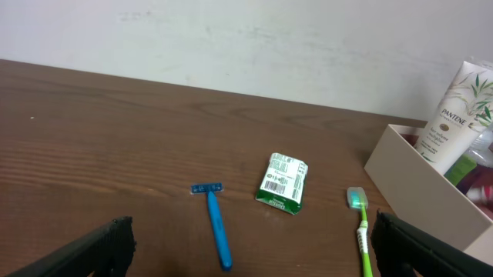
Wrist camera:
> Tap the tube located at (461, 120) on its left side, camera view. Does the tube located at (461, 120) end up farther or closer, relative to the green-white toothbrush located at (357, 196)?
farther
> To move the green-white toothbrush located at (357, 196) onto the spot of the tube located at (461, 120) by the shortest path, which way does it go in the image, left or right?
right
